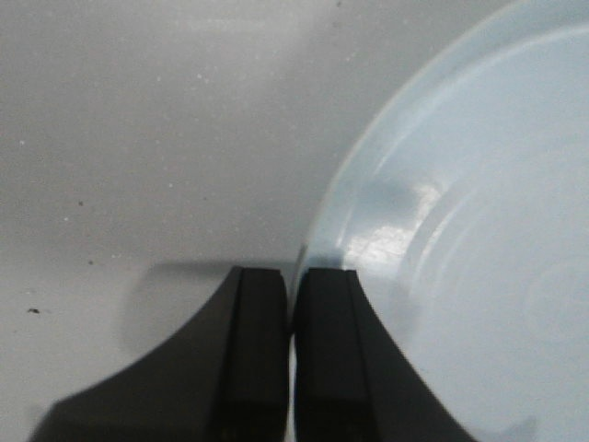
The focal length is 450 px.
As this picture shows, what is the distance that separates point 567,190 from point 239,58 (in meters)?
0.097

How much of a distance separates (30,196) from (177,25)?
0.059 m

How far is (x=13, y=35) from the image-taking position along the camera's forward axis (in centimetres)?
10.8

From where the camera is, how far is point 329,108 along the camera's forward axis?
0.390 ft

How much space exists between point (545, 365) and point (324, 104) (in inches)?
4.29

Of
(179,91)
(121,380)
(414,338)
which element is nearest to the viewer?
(121,380)

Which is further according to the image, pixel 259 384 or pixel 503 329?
pixel 503 329

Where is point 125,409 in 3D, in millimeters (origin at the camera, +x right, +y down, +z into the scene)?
(-23, 28, 62)

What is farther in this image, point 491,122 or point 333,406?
point 491,122

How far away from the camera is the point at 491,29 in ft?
0.379

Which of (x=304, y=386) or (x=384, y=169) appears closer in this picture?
(x=304, y=386)

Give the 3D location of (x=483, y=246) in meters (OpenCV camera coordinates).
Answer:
(0.055, 0.013, 0.132)

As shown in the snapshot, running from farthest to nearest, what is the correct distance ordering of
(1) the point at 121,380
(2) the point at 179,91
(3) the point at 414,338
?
(3) the point at 414,338 → (2) the point at 179,91 → (1) the point at 121,380

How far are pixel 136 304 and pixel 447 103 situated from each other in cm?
10.4

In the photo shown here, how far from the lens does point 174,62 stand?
0.113 m

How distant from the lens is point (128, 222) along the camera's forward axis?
0.124 meters

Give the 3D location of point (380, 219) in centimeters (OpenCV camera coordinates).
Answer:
(2.4, 0.5, 12.9)

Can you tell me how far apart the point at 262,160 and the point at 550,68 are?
7.9 centimetres

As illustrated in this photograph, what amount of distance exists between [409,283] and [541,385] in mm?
59

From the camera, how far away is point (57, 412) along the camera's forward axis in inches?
2.43

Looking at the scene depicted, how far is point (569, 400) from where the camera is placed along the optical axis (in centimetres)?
14.9

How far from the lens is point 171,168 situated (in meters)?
0.121

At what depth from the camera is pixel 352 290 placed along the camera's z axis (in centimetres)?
10.6
